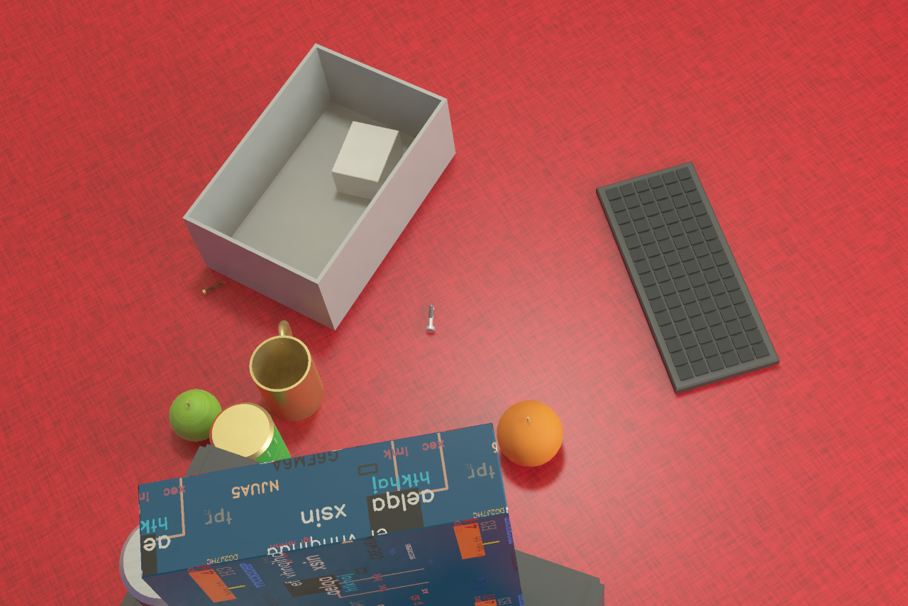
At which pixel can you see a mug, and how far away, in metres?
[284,371], 1.699 metres

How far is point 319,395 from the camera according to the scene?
5.459ft

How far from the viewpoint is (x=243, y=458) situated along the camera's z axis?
1091mm

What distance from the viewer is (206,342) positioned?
5.687 ft

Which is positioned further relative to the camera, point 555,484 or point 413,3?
point 413,3

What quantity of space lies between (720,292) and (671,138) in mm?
247

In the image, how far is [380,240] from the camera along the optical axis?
5.682 ft

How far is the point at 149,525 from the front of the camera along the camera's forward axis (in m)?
0.740

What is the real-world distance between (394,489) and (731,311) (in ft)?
3.296

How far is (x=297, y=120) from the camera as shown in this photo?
1827mm

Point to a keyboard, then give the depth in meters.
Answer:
(686, 278), 1.694 meters

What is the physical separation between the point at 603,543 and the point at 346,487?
0.871 metres

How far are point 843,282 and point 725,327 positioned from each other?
163 mm

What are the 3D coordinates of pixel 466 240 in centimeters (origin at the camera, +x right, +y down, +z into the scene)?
(1.6, -8.1, 176.9)

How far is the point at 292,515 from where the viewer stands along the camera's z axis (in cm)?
73.5

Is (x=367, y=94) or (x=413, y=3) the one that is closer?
(x=367, y=94)

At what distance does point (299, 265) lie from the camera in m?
1.771

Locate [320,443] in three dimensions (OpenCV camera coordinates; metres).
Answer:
(-0.161, 0.168, 1.653)

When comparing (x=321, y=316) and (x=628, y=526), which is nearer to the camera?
(x=628, y=526)
